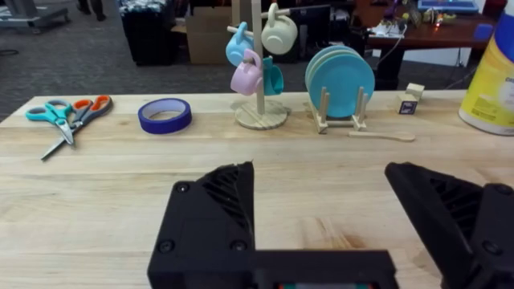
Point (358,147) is 0 cm above the work surface.
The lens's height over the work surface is 29 cm.
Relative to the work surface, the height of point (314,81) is 8 cm.
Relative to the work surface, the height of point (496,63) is 12 cm.
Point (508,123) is 3 cm above the work surface.
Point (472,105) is 4 cm above the work surface.
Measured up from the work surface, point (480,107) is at 4 cm.
